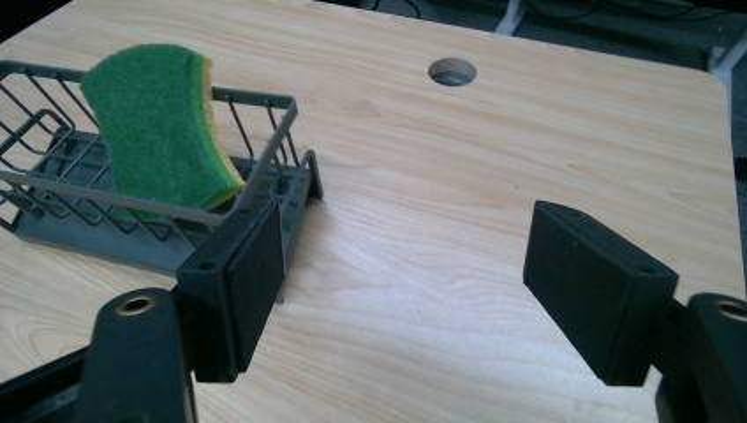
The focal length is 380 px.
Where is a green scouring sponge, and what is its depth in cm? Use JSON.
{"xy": [147, 87], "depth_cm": 21.8}
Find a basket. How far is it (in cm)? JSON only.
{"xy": [66, 212], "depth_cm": 29.1}
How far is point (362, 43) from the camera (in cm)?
43.5
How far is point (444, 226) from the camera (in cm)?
28.9
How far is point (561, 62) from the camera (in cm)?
39.5
